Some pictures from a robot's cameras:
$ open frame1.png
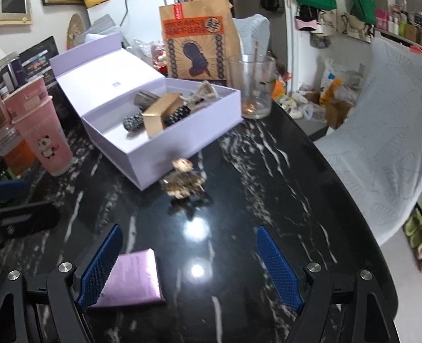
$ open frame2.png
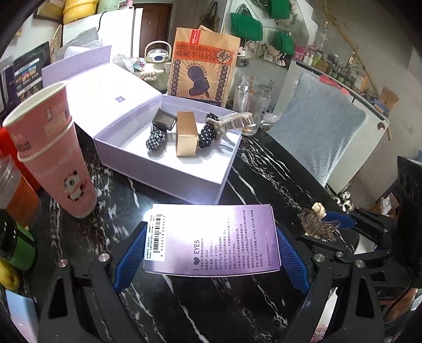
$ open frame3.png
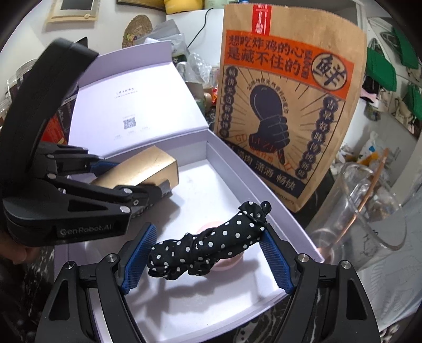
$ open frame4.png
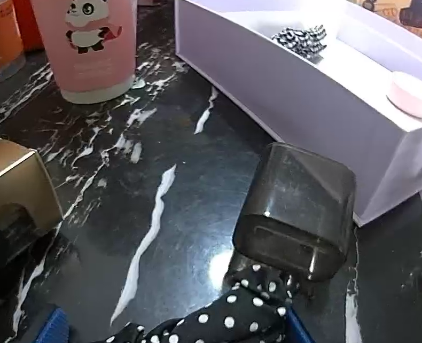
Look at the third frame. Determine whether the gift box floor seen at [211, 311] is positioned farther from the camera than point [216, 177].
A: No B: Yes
A
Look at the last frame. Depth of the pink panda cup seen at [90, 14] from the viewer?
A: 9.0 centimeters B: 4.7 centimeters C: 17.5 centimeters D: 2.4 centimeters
C
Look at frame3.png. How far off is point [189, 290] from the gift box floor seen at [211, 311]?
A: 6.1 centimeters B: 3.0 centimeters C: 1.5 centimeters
B
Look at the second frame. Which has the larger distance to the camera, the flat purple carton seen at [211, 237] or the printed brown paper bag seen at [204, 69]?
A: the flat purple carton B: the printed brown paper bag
B
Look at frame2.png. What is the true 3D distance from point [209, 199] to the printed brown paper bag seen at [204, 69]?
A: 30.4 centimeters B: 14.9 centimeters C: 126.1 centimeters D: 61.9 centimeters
A
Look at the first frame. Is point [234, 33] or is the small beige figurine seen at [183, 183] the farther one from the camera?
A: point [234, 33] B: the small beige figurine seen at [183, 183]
A
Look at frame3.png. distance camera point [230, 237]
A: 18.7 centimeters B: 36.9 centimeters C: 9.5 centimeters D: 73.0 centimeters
C
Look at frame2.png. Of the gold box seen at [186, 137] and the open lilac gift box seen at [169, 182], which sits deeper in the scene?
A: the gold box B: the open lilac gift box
A
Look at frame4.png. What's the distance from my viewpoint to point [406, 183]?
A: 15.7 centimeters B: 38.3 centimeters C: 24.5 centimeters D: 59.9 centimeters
A
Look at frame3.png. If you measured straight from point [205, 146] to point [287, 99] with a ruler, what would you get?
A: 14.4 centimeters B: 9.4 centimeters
A
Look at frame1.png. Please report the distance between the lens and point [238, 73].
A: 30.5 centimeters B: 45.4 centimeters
A
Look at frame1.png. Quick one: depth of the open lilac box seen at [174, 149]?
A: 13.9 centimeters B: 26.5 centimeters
B
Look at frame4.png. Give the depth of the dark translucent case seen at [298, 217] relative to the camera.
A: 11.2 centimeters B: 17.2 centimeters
A
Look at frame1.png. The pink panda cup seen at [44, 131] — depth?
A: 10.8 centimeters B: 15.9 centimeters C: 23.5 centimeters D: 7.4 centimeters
C
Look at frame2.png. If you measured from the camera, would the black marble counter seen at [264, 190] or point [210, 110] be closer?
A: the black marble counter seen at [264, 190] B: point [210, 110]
A
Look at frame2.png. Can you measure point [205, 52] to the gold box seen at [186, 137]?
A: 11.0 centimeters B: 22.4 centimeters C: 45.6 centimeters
B
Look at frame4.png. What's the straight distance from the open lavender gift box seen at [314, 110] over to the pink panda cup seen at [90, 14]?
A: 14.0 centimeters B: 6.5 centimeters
A
